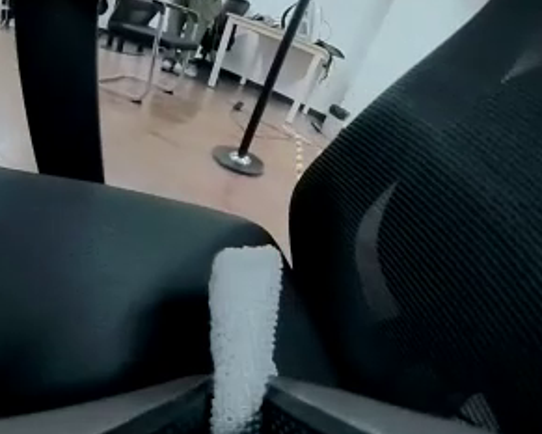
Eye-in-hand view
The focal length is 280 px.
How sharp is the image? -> Somewhat soft and blurry
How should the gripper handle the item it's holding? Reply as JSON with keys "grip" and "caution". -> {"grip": "gentle but firm, keeping it pinched between both jaws", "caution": "avoid snagging it on the chair"}
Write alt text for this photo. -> A gripper holds a fuzzy white strip against a black office chair, with a desk and other chairs in the background.
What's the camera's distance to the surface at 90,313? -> 12.3 centimetres
